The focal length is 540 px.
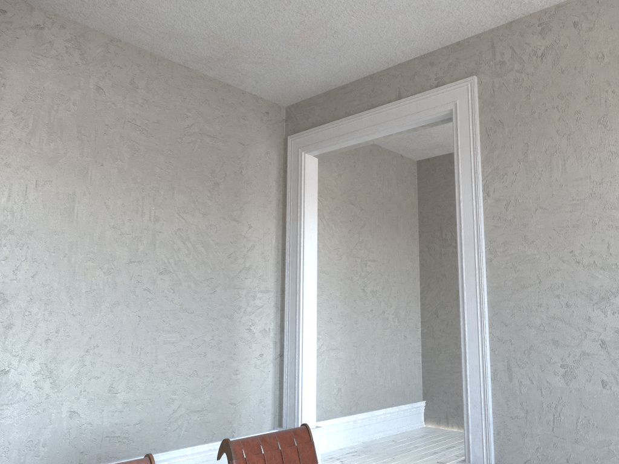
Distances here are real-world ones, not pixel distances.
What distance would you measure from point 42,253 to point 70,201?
1.30ft

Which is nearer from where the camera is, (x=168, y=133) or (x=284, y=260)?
(x=168, y=133)

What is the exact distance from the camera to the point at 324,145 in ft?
15.7

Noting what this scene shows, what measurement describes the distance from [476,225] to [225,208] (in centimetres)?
210

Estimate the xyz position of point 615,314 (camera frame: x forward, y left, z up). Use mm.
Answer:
(3075, -1625, -474)

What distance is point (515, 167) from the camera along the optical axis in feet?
11.8

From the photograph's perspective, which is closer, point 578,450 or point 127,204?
point 578,450

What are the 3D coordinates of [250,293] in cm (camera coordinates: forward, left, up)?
(467, 72, -54)

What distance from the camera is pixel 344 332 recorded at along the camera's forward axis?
18.2ft

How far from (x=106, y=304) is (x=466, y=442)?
2.62 metres

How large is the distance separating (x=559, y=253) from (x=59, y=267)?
10.5ft

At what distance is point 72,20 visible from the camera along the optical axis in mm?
3746

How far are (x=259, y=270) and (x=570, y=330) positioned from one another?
2608mm

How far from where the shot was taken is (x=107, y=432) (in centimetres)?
362

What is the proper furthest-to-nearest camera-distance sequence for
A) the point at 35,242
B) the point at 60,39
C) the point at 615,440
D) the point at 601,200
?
the point at 60,39 > the point at 35,242 > the point at 601,200 > the point at 615,440

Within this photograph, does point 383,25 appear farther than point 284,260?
No

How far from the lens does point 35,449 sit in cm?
328

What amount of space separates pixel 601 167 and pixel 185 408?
3349 mm

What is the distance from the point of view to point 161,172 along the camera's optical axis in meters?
4.14

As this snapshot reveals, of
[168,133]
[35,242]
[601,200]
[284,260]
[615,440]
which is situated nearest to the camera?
[615,440]

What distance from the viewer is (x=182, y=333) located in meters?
4.13

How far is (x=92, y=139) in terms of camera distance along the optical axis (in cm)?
376

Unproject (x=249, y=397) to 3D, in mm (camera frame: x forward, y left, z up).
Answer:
(4546, 702, -1404)
